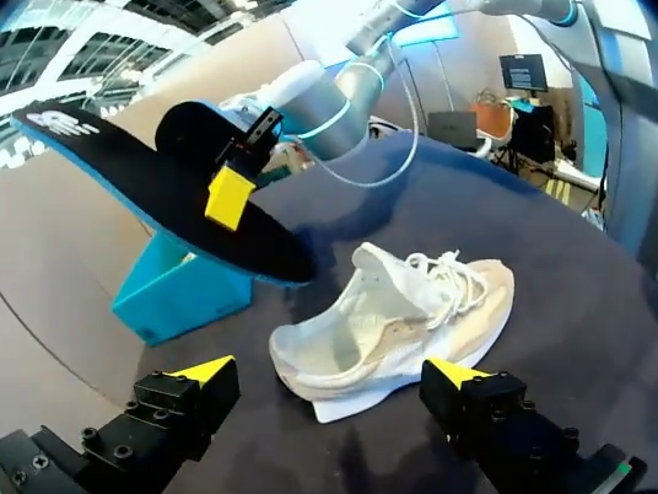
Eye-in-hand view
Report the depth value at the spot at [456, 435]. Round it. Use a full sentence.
The estimated depth of the spot at [456, 435] from the camera is 7 centimeters.
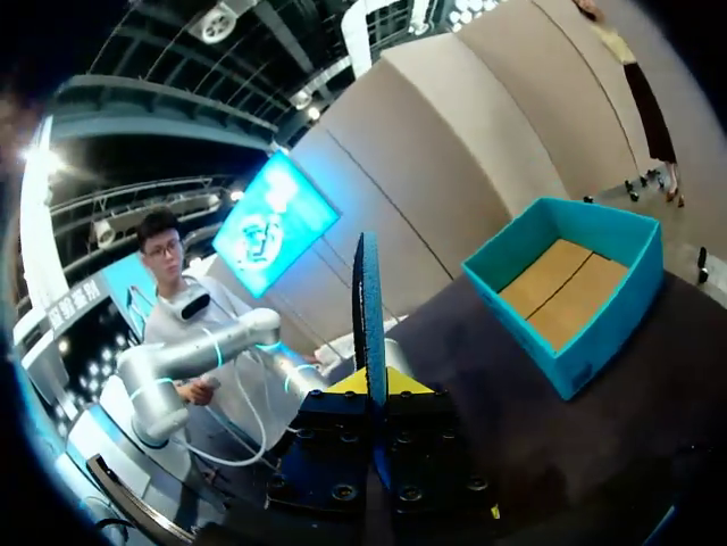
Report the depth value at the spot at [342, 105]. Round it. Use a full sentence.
The estimated depth of the spot at [342, 105] from the camera is 134 centimeters.
